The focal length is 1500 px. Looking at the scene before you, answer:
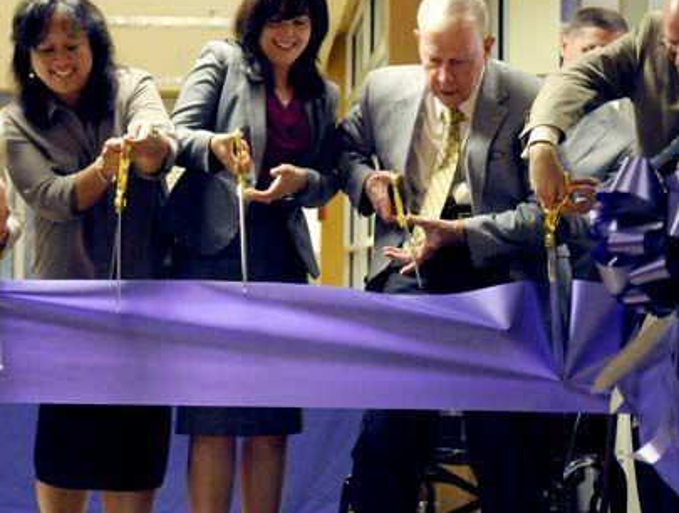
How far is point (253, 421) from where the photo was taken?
307 cm

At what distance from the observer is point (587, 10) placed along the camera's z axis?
417 centimetres

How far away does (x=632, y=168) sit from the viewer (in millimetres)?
1709

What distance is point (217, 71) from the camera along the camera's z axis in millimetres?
3194

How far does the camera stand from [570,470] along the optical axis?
309cm

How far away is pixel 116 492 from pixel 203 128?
0.78 m

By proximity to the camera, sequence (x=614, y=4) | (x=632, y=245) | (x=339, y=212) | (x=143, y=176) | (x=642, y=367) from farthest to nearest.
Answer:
(x=339, y=212) > (x=614, y=4) > (x=143, y=176) > (x=642, y=367) > (x=632, y=245)

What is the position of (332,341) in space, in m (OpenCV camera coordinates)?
(-0.01, 0.13, 2.29)

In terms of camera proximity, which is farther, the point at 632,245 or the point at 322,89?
the point at 322,89

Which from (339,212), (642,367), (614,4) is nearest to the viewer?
(642,367)

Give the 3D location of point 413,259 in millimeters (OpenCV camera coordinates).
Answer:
(143, 5, 2909)

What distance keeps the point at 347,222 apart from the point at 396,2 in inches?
142

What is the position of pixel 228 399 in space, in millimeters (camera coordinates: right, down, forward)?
(-166, 215, 2263)

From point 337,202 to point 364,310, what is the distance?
25.8 ft

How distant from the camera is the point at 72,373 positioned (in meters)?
2.28

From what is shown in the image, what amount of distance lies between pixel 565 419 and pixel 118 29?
8.55m

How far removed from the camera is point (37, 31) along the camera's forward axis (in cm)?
303

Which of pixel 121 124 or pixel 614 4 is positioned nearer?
pixel 121 124

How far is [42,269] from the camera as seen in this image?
3.14 meters

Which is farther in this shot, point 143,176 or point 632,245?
point 143,176

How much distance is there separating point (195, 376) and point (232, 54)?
1.12 m

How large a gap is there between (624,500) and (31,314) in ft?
5.21

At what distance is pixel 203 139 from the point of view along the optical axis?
118 inches
